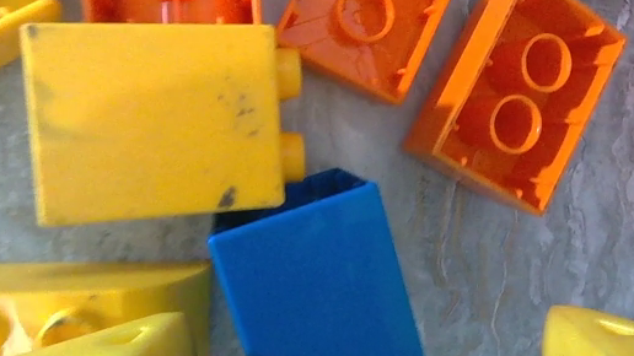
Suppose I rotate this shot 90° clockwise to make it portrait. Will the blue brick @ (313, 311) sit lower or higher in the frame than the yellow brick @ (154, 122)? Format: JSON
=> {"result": "lower"}
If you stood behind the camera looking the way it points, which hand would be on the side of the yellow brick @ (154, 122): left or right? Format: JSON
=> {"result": "left"}
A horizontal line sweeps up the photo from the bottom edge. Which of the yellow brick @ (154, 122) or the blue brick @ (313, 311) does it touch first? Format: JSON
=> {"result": "the blue brick"}
